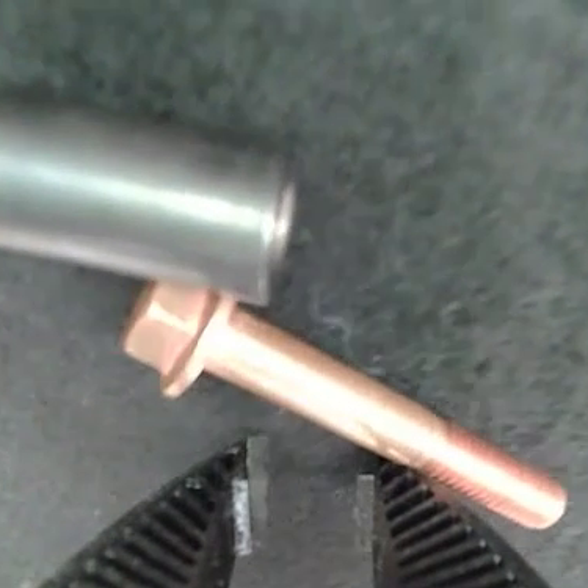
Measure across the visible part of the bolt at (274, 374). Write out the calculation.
Real size ≈ 7.6 cm
Opposite edges: (130, 322), (536, 470)
Size in the image = √((536 - 130)² + (470 - 322)²) = 432 px
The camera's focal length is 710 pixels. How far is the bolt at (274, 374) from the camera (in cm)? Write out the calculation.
Depth = focal length · real size / size in the image = 710 · 7.6 / 432 = 12.5 cm
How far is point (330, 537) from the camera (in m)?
0.158
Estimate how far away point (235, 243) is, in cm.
9.7
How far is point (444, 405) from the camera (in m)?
0.126
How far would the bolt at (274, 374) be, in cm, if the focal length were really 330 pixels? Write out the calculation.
Depth = focal length · real size / size in the image = 330 · 7.6 / 432 = 5.8 cm
